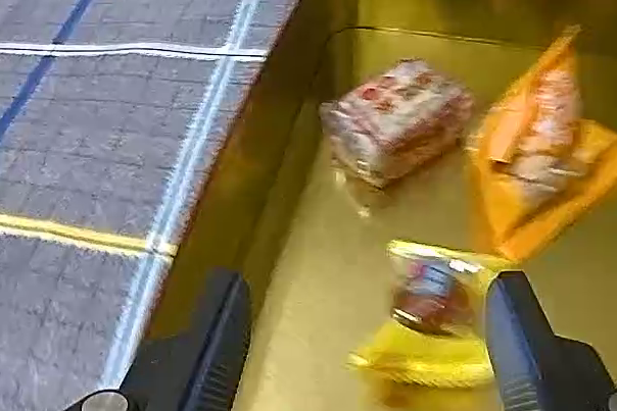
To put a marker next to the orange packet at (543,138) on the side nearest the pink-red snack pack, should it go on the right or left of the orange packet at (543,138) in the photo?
left
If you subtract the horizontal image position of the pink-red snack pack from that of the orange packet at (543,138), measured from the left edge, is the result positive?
yes
